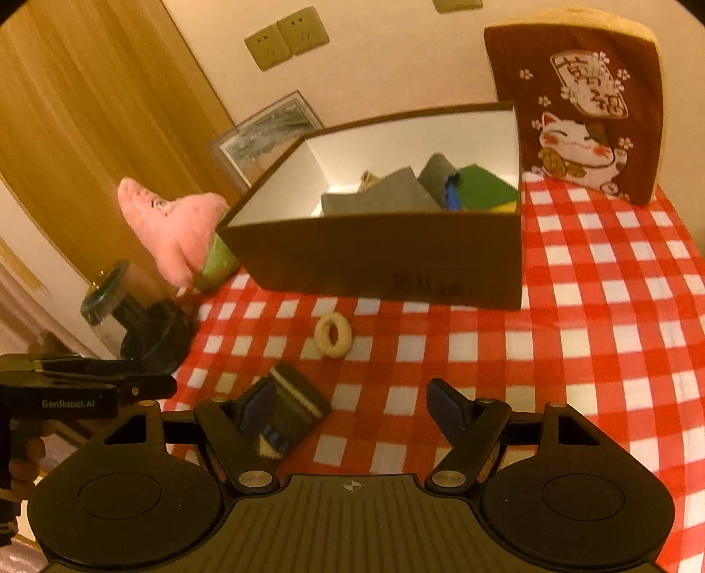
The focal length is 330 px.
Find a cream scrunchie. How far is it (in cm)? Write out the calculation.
Pixel: (321, 335)
Opposite edges: (333, 312), (333, 357)
Span in the image = 357 - 312 = 45 px
True span ≈ 4.9 cm
Distance = focal length × true span / span in the image = 330 × 4.9 / 45 = 35.9 cm
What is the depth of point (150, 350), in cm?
38.0
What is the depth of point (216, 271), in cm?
47.2
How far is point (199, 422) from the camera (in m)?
0.080
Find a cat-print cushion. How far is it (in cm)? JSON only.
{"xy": [581, 72], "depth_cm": 22.8}
